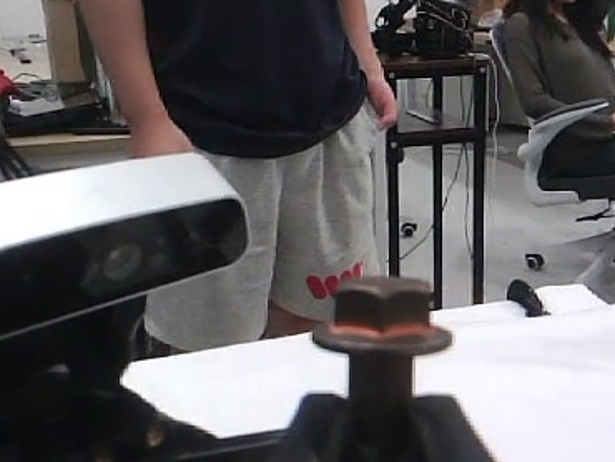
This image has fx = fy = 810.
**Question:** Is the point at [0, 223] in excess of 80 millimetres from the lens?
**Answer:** yes

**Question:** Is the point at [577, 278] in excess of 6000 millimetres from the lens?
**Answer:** no

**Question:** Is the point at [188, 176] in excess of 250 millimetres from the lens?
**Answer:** no

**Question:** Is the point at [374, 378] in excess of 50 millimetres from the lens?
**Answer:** yes

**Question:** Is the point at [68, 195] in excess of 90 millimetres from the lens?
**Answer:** yes

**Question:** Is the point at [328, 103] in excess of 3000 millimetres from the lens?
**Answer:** no

